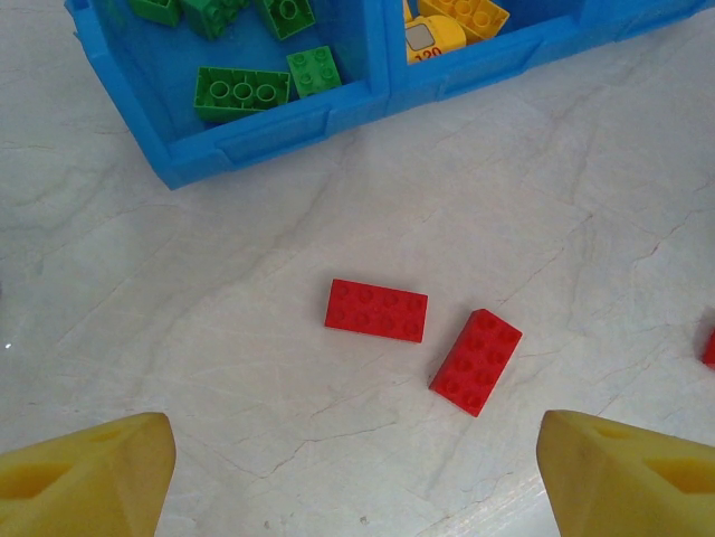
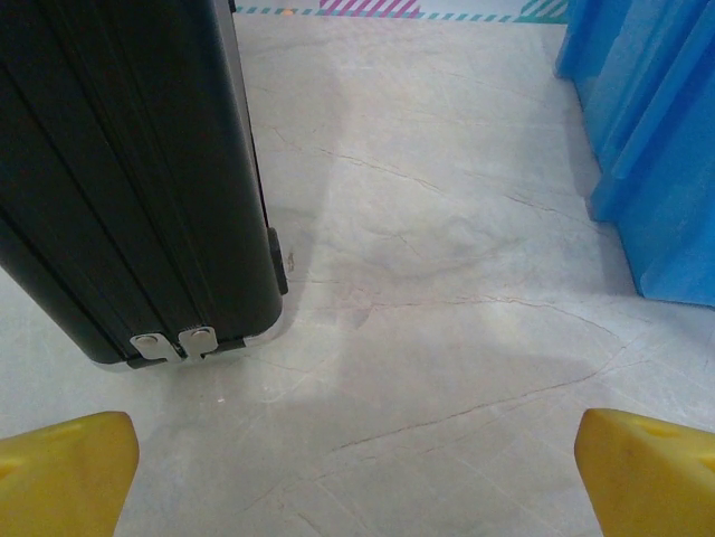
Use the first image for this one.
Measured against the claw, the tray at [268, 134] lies left.
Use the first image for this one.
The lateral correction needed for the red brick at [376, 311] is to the right.
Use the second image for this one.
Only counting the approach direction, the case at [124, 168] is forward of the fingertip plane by 2.2 centimetres.
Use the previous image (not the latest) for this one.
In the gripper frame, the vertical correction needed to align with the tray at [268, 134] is 2.8 centimetres up.
